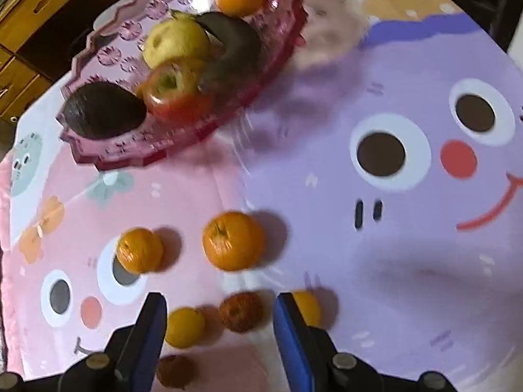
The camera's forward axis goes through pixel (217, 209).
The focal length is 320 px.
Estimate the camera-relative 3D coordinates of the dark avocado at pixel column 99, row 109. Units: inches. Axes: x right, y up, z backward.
(-4.0, 3.7, -9.6)
